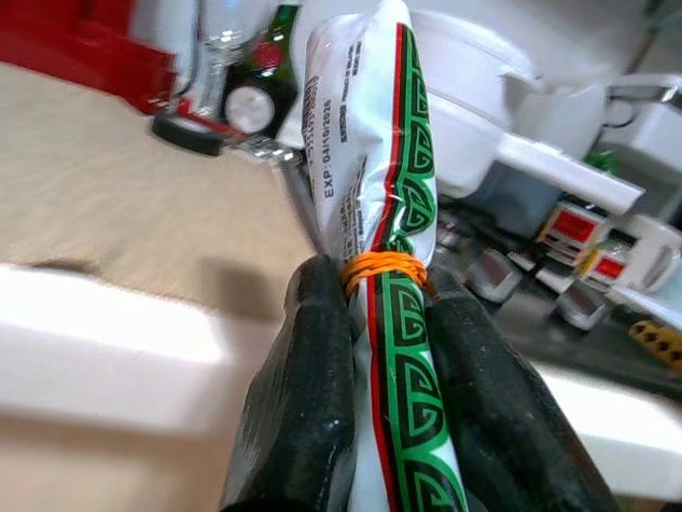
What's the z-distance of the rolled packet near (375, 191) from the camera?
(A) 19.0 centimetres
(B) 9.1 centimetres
(B)
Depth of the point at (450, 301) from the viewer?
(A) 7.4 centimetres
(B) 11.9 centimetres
(A)
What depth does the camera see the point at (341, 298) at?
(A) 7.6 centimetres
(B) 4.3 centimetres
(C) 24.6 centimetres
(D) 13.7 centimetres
(A)
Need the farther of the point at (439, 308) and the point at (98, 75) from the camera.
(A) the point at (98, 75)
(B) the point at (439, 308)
(A)
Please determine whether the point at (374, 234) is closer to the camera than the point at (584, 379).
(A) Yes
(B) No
(A)
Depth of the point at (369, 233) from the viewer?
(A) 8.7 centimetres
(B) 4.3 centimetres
(A)
